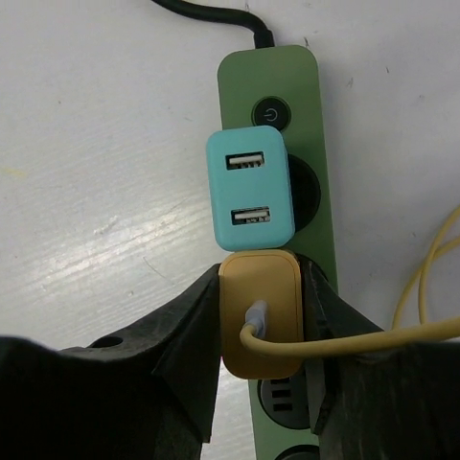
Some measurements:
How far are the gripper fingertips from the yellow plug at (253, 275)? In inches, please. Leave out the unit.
1.1

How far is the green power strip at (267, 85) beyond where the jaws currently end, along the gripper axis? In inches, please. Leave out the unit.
2.4

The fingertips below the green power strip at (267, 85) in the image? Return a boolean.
True

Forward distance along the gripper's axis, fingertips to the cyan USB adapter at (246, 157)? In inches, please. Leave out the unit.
0.4

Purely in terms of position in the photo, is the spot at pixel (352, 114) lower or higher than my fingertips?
Higher

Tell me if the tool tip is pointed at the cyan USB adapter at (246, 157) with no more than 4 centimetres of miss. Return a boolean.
False

